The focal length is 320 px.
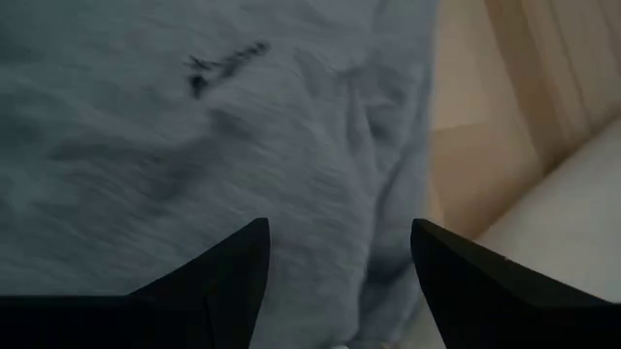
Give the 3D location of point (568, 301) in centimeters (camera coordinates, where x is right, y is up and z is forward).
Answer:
(4.5, -2.2, 5.5)

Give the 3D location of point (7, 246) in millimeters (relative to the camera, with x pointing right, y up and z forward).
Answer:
(-116, -27, 119)

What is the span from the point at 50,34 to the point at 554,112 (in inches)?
10.54

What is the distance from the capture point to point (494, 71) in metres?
0.185

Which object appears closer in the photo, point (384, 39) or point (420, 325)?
point (420, 325)

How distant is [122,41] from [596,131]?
268mm

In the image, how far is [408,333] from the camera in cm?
12.9

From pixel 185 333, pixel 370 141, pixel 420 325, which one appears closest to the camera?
pixel 185 333

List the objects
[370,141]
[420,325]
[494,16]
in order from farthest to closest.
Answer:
[494,16], [370,141], [420,325]

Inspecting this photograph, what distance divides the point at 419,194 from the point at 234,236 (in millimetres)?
105

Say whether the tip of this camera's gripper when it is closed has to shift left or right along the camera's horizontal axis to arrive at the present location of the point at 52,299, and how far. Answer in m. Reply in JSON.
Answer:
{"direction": "left", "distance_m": 0.040}

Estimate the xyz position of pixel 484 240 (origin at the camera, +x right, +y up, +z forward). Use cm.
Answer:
(8.1, -3.0, 14.7)

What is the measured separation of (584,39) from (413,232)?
0.671 ft

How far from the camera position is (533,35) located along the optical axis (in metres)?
0.196

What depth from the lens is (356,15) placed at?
16.8 cm

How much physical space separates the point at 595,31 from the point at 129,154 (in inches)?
11.29

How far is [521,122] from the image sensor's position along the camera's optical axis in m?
0.183

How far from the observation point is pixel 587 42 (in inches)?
8.00

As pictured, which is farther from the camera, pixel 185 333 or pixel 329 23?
pixel 329 23

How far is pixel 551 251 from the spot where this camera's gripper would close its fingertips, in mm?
96

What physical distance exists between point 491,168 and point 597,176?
4.5cm

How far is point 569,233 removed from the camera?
13.7 centimetres

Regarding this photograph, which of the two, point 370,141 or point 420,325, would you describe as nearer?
point 420,325

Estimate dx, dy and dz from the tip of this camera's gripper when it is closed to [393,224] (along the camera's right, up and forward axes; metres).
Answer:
(0.029, -0.005, 0.044)

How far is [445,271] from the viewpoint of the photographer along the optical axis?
8.3cm

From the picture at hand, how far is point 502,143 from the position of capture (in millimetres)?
178

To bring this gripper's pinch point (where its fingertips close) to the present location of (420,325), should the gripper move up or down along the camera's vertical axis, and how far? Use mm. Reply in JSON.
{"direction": "down", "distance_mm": 42}
